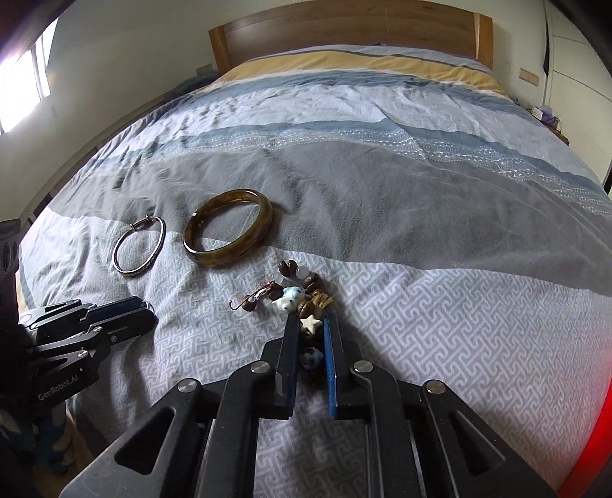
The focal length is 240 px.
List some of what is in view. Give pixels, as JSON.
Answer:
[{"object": "silver bangle", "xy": [140, 245]}, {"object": "beaded bracelet", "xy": [303, 296]}, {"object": "brown bangle", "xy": [228, 226]}]

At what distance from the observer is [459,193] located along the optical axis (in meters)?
0.157

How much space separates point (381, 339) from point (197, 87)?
1895mm

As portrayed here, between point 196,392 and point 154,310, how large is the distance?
0.338 feet

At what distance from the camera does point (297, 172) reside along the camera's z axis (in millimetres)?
202

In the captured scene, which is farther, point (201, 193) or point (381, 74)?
point (381, 74)

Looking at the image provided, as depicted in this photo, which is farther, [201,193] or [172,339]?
[201,193]

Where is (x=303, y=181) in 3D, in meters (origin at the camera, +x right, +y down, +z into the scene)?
(-0.006, -0.066, 0.190)

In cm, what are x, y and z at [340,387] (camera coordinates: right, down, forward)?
(1.0, 4.2, 7.1)

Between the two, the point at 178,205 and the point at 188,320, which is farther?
the point at 178,205

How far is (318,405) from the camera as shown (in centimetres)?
8.7

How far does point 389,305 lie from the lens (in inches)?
4.36

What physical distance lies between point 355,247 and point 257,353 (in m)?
0.080

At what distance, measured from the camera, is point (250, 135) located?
0.994 ft

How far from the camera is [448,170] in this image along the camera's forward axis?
0.180 meters

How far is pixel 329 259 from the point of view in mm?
134

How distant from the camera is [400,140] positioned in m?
0.233

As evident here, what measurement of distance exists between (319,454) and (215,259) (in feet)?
0.423
